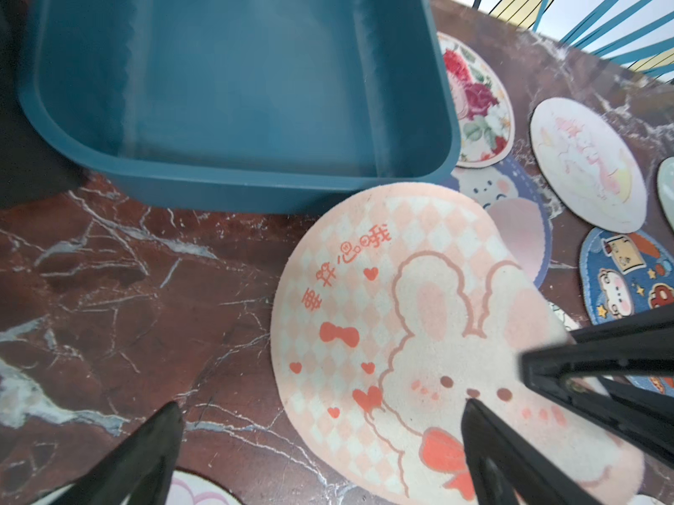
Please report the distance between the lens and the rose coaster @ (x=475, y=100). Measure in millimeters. 333 millimeters
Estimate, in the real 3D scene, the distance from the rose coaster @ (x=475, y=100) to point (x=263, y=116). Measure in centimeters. 24.9 centimeters
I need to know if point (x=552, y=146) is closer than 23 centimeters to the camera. no
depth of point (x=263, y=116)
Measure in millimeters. 231 millimeters
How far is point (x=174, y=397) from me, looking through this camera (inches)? 6.5 inches
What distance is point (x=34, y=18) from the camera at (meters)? 0.128 meters
